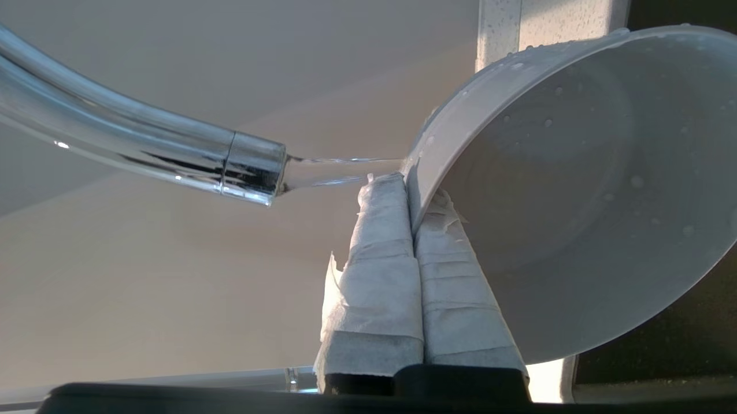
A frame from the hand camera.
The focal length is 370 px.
what is distance of the spot at [705, 167] to the camera
[A] 14.8 centimeters
[B] 28.4 centimeters
[C] 4.0 centimeters
[D] 7.7 centimeters
Answer: A
Which lies at the greater depth: the spot at [410, 107] or the spot at [498, 177]?
[A] the spot at [410, 107]
[B] the spot at [498, 177]
Answer: A
From the camera, how far is the spot at [102, 343]?
[A] 26.2 centimeters
[B] 54.1 centimeters
[C] 111.7 centimeters
[D] 12.7 centimeters
Answer: B
How far away from the viewer does the spot at [658, 191] sit?
[A] 2.1 centimeters
[B] 16.4 centimeters
[C] 4.2 centimeters
[D] 8.3 centimeters
Answer: B
depth of the spot at [242, 275]
[A] 24.2 centimeters
[B] 114.2 centimeters
[C] 52.6 centimeters
Answer: C
Find the distance between the spot at [255, 320] and the camera.
[A] 35.5 centimeters
[B] 54.8 centimeters
[C] 14.8 centimeters
[D] 22.9 centimeters
Answer: B
How much distance lies between the spot at [255, 320] and the spot at [410, 107], point to point?
[A] 78.2 centimeters
[B] 18.0 centimeters
[C] 8.6 centimeters
[D] 37.5 centimeters
Answer: D
